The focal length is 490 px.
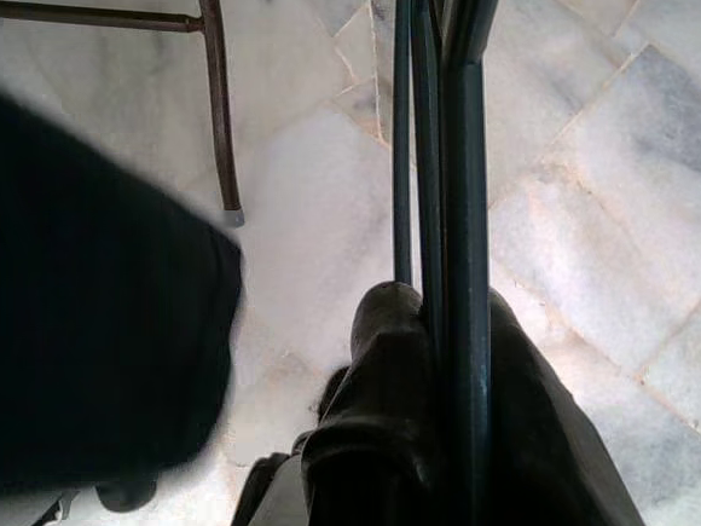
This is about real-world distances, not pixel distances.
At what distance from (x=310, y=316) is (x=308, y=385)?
0.283 ft

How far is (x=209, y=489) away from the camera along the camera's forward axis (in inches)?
23.60

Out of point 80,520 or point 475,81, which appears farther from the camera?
point 80,520

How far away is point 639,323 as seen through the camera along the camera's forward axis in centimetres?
61.2

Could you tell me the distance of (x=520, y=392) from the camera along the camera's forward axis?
62 millimetres

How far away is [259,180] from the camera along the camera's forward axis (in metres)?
0.645

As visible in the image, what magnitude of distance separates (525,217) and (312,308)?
0.301m

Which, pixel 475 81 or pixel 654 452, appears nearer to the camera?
pixel 475 81

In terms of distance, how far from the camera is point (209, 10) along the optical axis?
0.496 meters

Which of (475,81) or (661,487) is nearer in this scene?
(475,81)

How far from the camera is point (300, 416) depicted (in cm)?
60.9

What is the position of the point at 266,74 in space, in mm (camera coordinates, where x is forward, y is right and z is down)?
(659, -114, -255)

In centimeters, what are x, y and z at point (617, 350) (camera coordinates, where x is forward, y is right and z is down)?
(61.0, 33.6, 11.0)

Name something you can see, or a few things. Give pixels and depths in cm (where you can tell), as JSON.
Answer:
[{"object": "pale tiled floor", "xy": [595, 197], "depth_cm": 63.3}, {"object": "dark cloth mass", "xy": [85, 293]}, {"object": "hanger", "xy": [447, 159]}, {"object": "thin metal leg", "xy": [216, 98], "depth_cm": 53.9}]

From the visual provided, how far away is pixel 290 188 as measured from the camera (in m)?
0.643

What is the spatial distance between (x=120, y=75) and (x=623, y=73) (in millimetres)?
685

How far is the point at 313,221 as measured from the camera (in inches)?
25.11

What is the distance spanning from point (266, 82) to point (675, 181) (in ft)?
1.822
